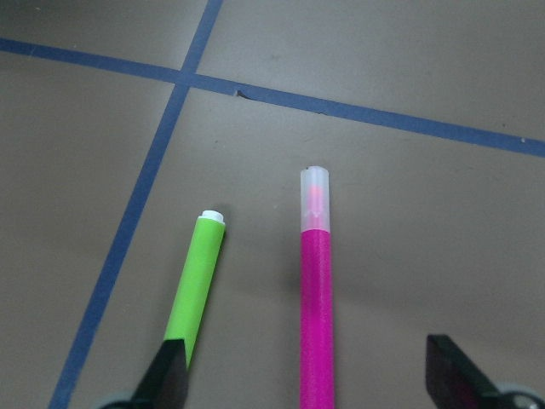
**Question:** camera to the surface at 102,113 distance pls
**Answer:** 25.1 cm.

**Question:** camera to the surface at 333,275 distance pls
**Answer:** 20.8 cm.

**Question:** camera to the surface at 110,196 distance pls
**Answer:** 23.2 cm.

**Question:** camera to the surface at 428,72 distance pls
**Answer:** 24.3 cm.

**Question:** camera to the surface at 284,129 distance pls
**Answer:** 23.8 cm.

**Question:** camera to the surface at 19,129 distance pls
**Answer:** 25.2 cm.

